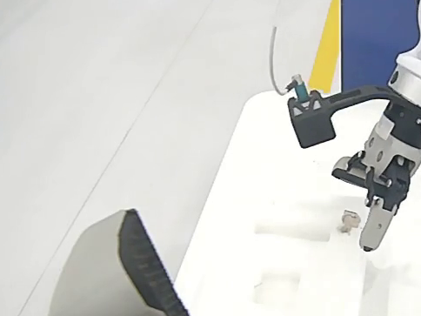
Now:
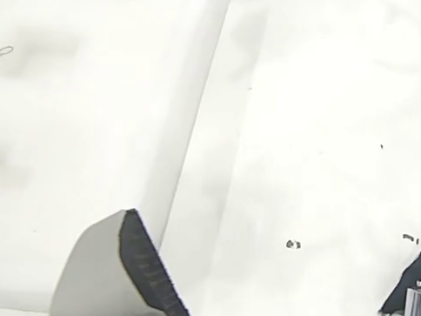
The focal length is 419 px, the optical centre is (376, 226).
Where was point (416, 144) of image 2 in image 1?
out of view
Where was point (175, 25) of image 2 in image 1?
[346, 271]
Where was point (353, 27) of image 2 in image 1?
out of view
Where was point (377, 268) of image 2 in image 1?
out of view
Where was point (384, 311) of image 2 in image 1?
out of view
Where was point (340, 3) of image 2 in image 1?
out of view
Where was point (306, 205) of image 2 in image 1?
out of view
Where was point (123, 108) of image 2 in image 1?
out of view
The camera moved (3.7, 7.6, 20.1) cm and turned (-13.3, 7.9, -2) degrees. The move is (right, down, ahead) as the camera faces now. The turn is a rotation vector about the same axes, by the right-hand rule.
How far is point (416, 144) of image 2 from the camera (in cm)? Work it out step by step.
In image 1: out of view, so can't triangulate
Depth by eye ≈ 32.8 cm
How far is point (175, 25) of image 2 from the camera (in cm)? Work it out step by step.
In image 1: (346, 271)
Lens distortion: too large to triangulate
Depth by eye ≈ 28.3 cm
